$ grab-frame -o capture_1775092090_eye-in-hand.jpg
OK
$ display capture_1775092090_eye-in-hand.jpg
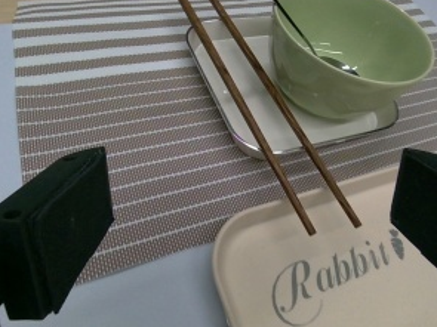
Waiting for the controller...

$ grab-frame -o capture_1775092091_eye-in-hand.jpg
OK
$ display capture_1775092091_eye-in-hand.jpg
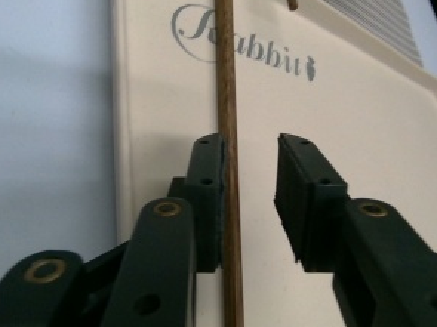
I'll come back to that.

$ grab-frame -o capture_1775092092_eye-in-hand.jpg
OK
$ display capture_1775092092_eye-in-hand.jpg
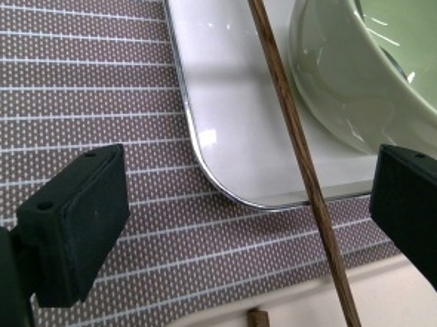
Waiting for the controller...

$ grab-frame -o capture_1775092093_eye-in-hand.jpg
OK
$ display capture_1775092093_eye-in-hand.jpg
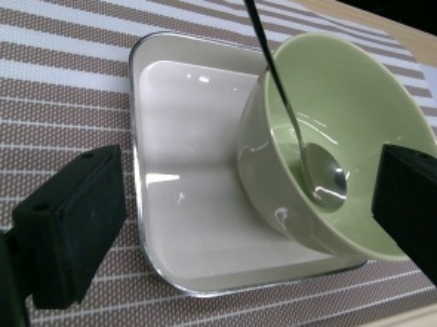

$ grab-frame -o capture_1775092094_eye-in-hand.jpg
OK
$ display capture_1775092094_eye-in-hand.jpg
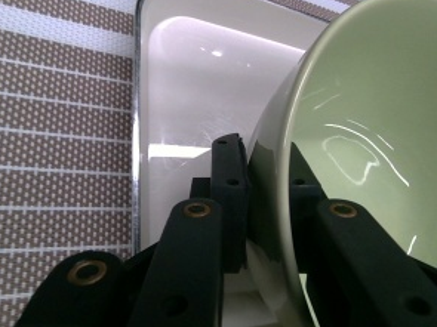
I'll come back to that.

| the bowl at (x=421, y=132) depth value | 13.4 cm |
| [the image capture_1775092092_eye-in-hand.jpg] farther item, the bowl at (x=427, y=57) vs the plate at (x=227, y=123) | the bowl |
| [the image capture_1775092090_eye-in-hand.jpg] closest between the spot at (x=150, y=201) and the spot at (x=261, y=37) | the spot at (x=150, y=201) |
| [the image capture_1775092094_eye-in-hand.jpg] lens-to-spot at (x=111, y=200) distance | 11.3 cm |
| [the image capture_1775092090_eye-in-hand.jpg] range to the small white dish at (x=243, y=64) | 28.4 cm |
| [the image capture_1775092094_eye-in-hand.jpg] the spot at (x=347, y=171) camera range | 15.3 cm |
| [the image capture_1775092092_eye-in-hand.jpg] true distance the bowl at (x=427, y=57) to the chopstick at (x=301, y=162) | 11.4 cm |
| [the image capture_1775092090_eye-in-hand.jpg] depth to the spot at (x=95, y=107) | 23.3 cm |
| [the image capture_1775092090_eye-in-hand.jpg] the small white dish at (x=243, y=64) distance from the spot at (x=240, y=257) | 17.2 cm |
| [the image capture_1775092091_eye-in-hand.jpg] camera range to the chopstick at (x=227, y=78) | 13.8 cm |
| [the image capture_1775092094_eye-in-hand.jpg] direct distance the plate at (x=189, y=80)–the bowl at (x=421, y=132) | 10.3 cm |
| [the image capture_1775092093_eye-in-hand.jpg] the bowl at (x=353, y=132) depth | 21.1 cm |
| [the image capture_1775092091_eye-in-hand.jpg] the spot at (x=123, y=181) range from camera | 9.5 cm |
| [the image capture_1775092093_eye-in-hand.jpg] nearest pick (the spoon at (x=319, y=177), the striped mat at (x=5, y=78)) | the striped mat |
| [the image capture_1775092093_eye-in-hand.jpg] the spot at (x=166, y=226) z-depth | 16.4 cm |
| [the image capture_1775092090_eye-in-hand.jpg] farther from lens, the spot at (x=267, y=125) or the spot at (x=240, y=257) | the spot at (x=267, y=125) |
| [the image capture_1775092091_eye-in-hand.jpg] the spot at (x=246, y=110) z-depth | 14.6 cm |
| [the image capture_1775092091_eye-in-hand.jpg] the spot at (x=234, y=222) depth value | 10.5 cm |
